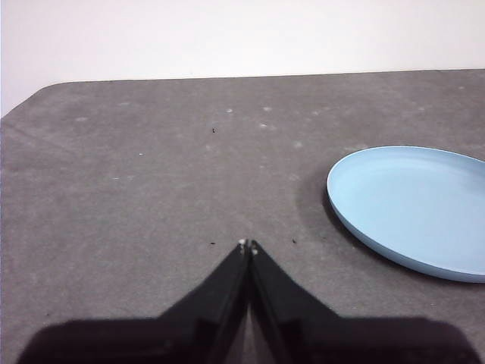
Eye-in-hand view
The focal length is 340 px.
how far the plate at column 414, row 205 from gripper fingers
roughly 274 mm

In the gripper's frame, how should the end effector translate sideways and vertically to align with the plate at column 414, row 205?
right: 167 mm / down: 73 mm

